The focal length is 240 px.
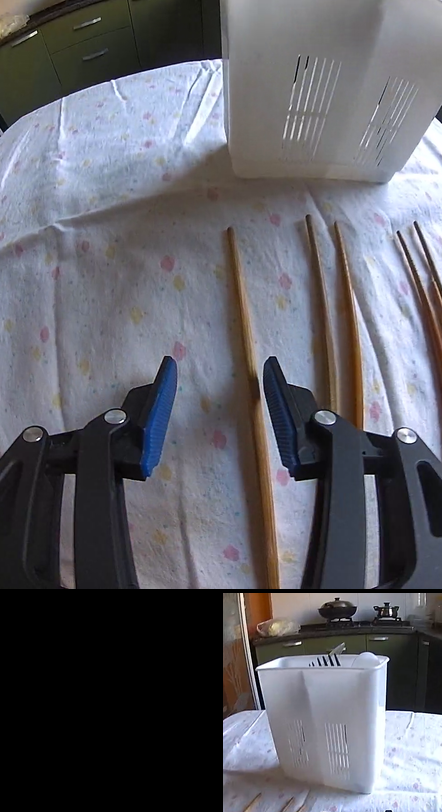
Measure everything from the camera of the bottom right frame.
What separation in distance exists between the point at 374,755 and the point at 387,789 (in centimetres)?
6.2

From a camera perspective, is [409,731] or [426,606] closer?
[409,731]

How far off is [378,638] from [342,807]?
1691 millimetres

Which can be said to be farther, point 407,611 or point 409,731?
point 407,611

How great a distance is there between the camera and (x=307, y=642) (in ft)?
6.063

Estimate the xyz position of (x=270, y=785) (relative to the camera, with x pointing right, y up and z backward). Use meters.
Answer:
(-0.090, -0.112, -0.315)

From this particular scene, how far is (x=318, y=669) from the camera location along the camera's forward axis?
0.777 feet

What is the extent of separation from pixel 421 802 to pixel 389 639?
168.8cm

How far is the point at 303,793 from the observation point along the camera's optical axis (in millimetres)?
292

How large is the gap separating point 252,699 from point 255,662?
0.323m

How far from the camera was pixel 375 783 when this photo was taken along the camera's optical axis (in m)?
0.280

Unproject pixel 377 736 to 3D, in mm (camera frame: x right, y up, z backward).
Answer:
(48, -36, -253)

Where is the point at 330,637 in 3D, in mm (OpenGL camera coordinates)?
(-20, 507, -1823)

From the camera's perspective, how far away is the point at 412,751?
14.23 inches

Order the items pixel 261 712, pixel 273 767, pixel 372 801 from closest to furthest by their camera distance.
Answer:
pixel 372 801 → pixel 273 767 → pixel 261 712

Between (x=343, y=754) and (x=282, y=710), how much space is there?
0.289 ft

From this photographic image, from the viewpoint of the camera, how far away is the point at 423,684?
1.689 m

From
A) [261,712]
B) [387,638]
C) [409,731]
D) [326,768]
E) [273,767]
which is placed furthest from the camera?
[387,638]

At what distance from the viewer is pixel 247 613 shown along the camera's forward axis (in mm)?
1814

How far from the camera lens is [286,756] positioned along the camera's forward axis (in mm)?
311

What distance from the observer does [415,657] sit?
71.54 inches

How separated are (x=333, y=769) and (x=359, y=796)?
0.047 m

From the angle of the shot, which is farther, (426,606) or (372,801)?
(426,606)
